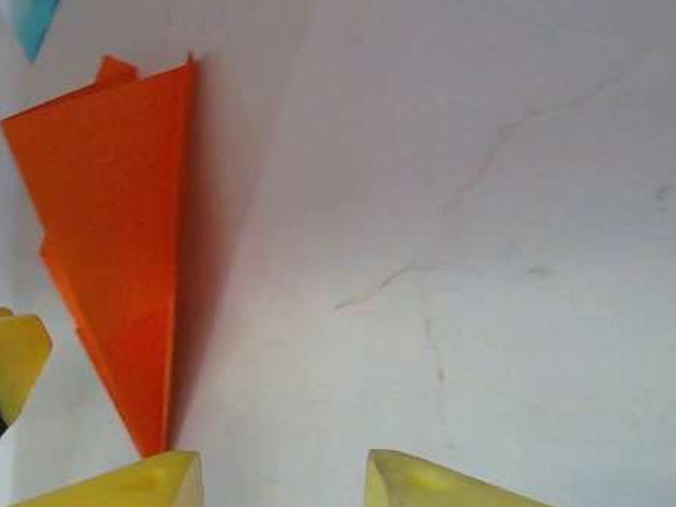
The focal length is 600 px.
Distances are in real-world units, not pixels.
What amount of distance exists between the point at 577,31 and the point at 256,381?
169 mm

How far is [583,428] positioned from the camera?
16.8cm

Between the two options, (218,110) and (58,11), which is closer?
(218,110)

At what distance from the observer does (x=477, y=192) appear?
0.180 metres

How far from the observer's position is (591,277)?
0.164 metres

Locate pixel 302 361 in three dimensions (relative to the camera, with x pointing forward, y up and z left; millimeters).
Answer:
(229, -42, 14)

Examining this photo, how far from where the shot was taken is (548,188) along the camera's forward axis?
16.8 cm

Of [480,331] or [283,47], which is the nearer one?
[480,331]

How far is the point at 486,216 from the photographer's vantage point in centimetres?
17.9

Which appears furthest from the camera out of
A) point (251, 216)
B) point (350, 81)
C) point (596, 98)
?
point (251, 216)

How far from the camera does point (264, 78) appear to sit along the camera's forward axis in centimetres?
22.8

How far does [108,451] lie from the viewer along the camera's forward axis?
1.083 ft

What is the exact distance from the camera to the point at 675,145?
149 millimetres

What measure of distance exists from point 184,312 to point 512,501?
21.9 cm

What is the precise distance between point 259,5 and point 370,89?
0.063 m

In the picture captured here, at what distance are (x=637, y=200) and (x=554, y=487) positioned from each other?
0.083 meters

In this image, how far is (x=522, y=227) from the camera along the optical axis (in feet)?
0.568

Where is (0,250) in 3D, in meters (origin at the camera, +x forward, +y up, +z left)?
(0.400, 0.002, 0.238)

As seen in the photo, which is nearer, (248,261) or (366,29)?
(366,29)

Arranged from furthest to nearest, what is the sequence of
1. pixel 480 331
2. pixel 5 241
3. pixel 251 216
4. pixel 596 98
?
1. pixel 5 241
2. pixel 251 216
3. pixel 480 331
4. pixel 596 98

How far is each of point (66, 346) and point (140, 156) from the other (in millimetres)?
167

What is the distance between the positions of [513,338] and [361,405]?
2.48 inches

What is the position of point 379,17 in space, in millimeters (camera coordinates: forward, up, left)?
(195, 75, -13)
